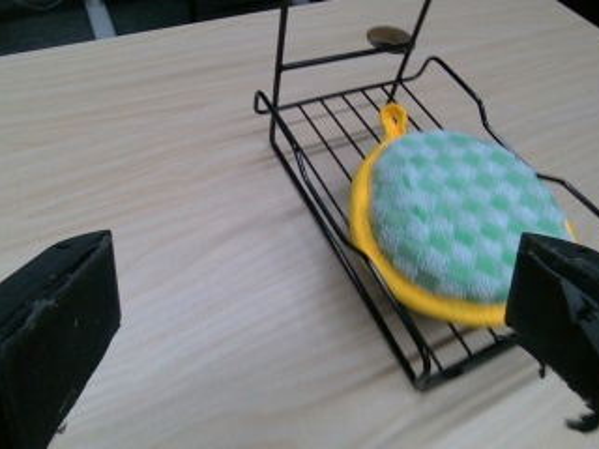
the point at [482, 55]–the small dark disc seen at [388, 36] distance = 0.095 m
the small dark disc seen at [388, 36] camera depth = 0.417 m
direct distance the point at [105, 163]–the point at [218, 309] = 0.138 m
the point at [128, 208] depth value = 0.262 m
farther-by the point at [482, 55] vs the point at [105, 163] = 0.136 m
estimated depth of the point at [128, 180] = 0.274 m
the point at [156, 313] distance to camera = 0.225 m
